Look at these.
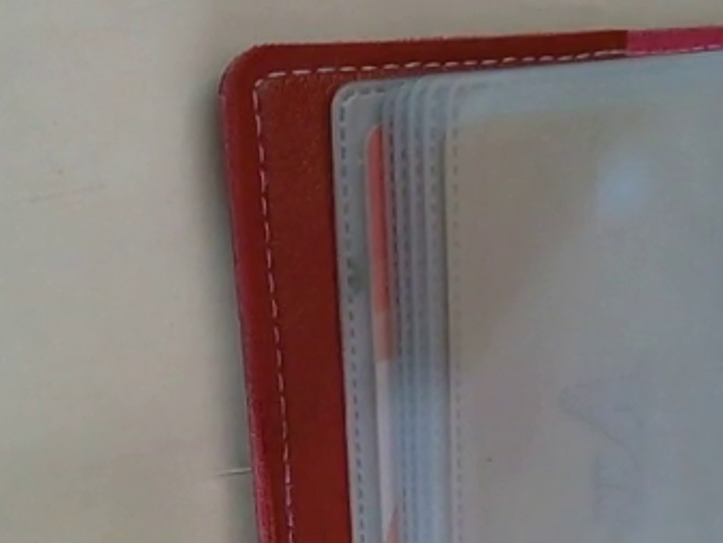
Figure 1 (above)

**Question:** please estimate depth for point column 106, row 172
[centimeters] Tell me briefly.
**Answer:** About 9.2 cm.

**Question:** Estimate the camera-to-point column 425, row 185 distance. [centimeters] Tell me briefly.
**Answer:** 9.9 cm or so.

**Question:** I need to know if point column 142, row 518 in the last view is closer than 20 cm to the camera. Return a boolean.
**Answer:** true

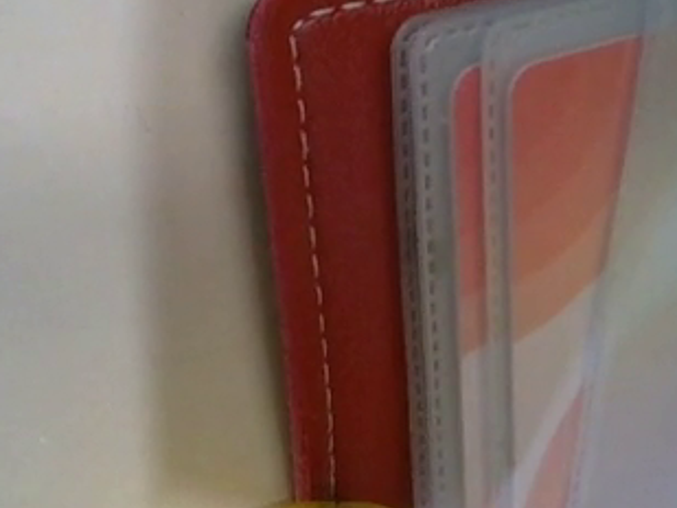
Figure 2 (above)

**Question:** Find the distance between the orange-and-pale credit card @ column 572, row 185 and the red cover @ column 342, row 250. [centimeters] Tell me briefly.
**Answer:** Looks like 2.7 cm.

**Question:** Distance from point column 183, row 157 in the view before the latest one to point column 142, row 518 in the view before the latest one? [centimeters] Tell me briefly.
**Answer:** Roughly 4.4 cm.

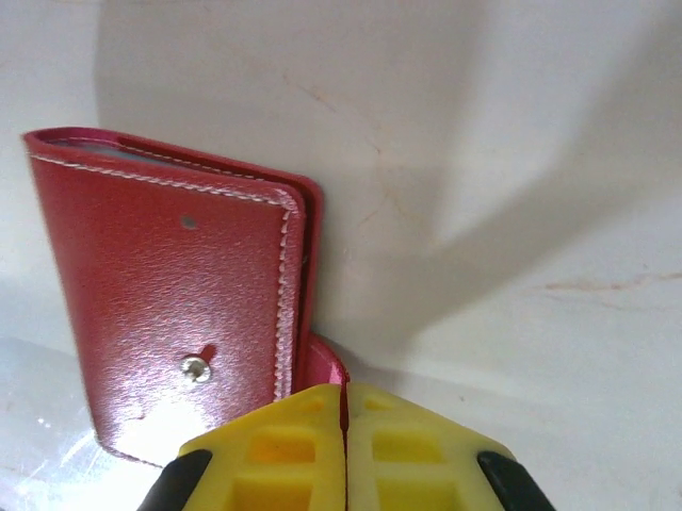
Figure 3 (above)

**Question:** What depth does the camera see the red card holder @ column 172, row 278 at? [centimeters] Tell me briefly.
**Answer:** The depth is 9.9 cm.

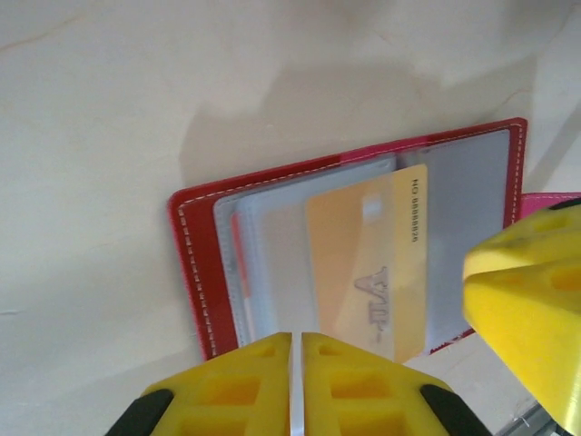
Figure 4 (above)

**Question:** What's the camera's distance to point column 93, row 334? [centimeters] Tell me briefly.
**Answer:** Roughly 9.9 cm from the viewpoint.

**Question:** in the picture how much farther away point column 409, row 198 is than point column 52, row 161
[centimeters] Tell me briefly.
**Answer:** Roughly 4.8 cm farther from the camera.

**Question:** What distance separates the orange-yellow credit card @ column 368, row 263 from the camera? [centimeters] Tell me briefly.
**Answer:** Looks like 12.9 cm.

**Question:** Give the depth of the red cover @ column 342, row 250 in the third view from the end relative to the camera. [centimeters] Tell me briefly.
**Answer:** Looks like 8.2 cm.

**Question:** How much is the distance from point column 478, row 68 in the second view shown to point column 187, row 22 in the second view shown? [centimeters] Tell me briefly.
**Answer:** It's about 2.7 cm.

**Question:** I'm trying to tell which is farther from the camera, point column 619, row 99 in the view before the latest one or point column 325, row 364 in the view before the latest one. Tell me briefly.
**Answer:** Point column 325, row 364 in the view before the latest one, I'd say.

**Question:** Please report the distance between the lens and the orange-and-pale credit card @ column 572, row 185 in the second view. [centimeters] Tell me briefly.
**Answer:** Maybe 9.1 cm.

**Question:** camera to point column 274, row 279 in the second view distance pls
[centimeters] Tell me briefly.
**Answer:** Maybe 8.3 cm.

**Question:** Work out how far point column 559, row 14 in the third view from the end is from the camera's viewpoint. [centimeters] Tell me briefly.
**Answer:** That's 8.3 cm.

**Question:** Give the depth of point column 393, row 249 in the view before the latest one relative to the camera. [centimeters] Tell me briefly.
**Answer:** About 9.5 cm from the camera.

